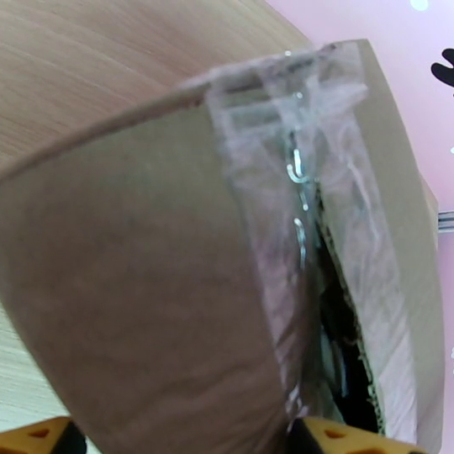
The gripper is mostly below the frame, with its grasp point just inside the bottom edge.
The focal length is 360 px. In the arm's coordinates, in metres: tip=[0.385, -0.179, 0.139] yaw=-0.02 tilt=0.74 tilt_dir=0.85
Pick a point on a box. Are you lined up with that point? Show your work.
Box: at (144, 278)
Going straight down, the gripper lands at: (190, 434)
Error right in the image ≈ -0.021 m
Error up in the image ≈ 0.044 m
Image right, in the arm's axes = (cos(yaw), sin(yaw)) = (cos(-0.02), sin(-0.02)) = (1.000, -0.020)
Image up, in the arm's axes = (-sin(yaw), cos(yaw)) = (0.020, 1.000)
Move = error right × image right + error up × image up = -0.021 × (1.000, -0.020) + 0.044 × (0.020, 1.000) = (-0.020, 0.044) m
Target = tip + move = (0.385, -0.179) + (-0.020, 0.044) = (0.365, -0.135) m
Distance to move = √((-0.020)² + 0.044²) = 0.048 m
Lined up (within 0.02 m)? 0.048 ≥ 0.02, so no
